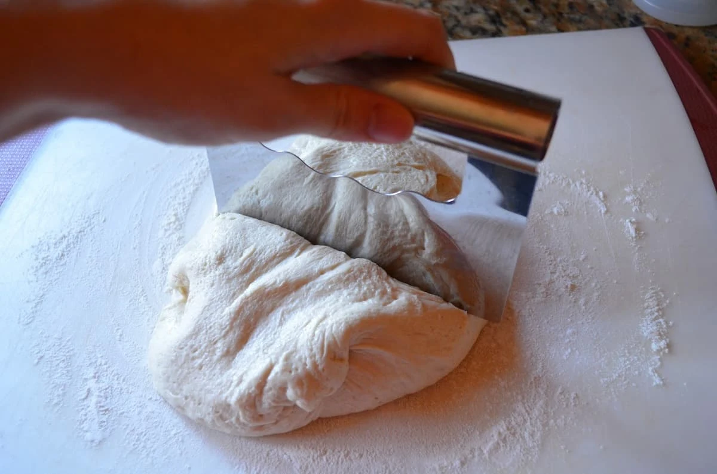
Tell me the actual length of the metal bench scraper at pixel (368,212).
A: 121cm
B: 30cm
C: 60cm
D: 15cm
D
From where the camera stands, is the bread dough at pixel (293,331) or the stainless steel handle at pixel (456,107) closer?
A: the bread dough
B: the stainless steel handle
B
